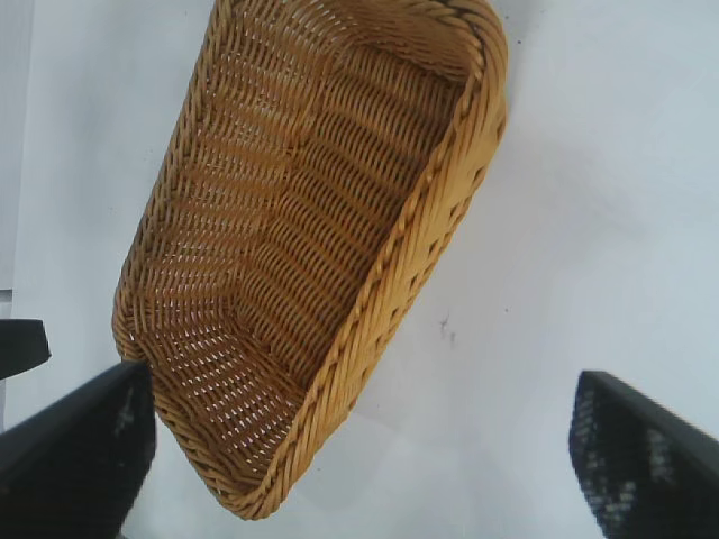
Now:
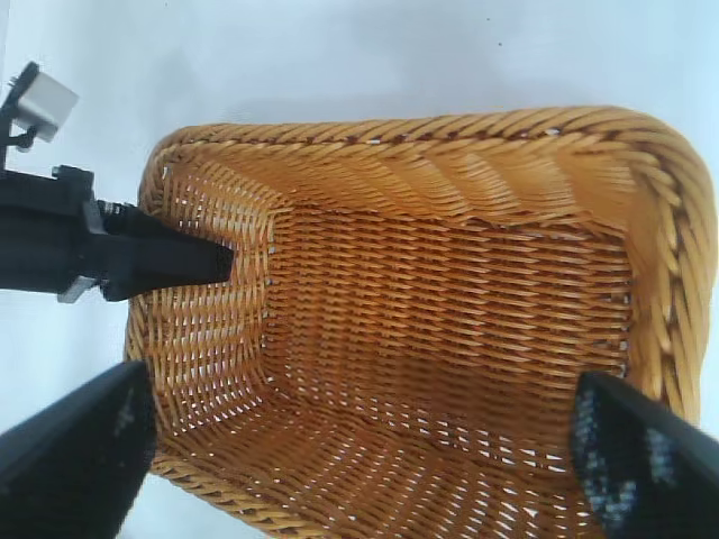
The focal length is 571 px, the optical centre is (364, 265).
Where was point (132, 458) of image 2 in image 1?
on the gripper
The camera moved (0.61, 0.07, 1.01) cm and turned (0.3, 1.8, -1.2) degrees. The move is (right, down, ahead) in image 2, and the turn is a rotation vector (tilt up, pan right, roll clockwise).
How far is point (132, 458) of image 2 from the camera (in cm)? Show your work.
Same point in image 1: it moves with the camera, so can't triangulate
Depth ≈ 11.0 cm
